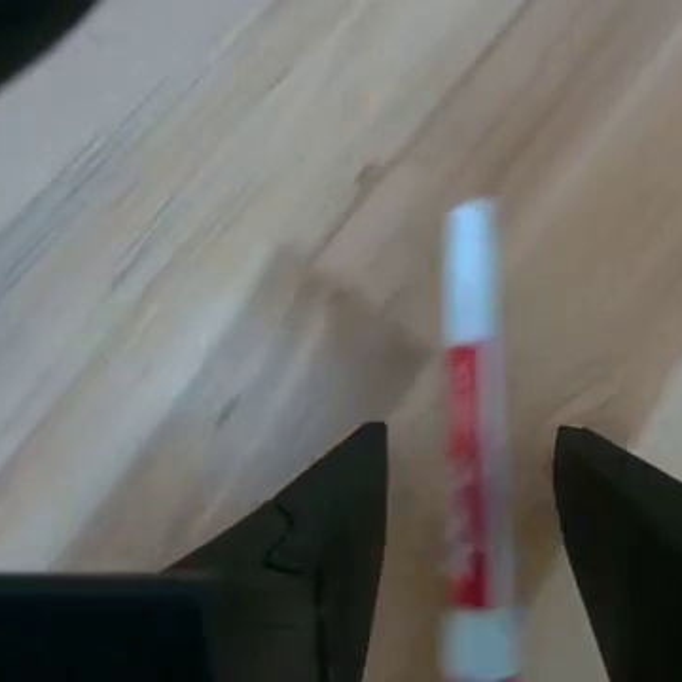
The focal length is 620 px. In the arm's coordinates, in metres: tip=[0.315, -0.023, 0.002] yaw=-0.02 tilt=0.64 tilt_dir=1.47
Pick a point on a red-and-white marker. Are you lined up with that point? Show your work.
Red-and-white marker: pixel (465, 440)
Going straight down, the gripper lands at: (466, 461)
Offset right in the picture ≈ 0.000 m
Offset up in the picture ≈ 0.004 m
Picture right, in the arm's axes = (cos(yaw), sin(yaw)) = (cos(-0.02), sin(-0.02)) = (1.000, -0.020)
Picture up, in the arm's axes = (-sin(yaw), cos(yaw)) = (0.020, 1.000)
Move = offset right · picture right + offset up · picture up = 0.000 · (1.000, -0.020) + 0.004 · (0.020, 1.000) = (0.000, 0.004) m
New position = tip + move = (0.315, -0.023) + (0.000, 0.004) = (0.315, -0.019) m
Distance to move = √(0.000² + 0.004²) = 0.004 m
Lined up (within 0.02 m)? 0.004 < 0.02, so yes
